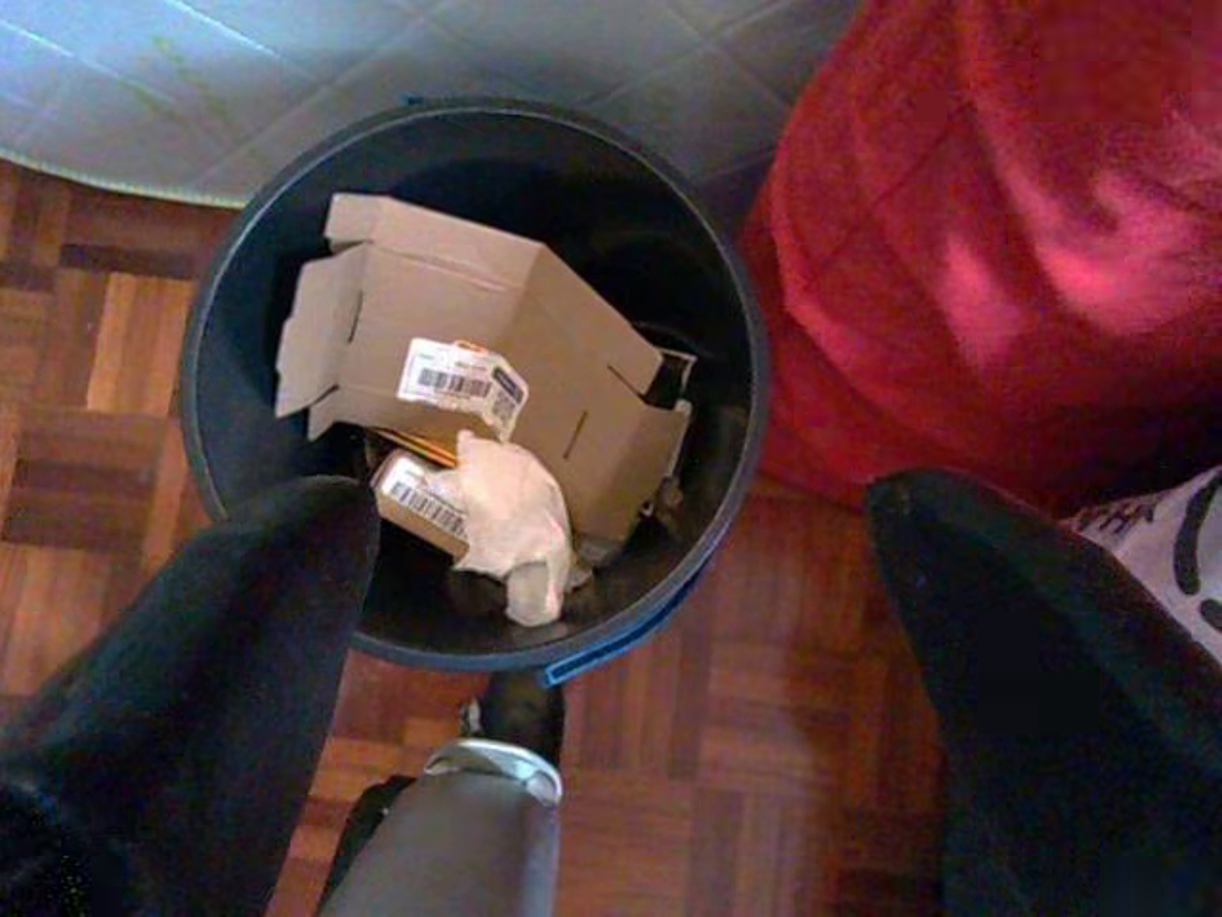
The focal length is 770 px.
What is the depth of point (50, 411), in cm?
67.5
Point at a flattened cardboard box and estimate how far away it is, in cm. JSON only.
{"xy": [476, 325], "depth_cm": 49.2}
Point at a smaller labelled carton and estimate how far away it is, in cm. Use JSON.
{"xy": [413, 499], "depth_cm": 45.0}
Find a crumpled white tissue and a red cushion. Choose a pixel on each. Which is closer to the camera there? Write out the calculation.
Crumpled white tissue: at (512, 520), depth ≈ 45.1 cm
Red cushion: at (993, 211), depth ≈ 26.7 cm
Comparison: 26.7 < 45.1
Closer to the camera: red cushion
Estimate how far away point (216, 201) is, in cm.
67.5
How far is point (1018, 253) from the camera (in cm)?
27.7
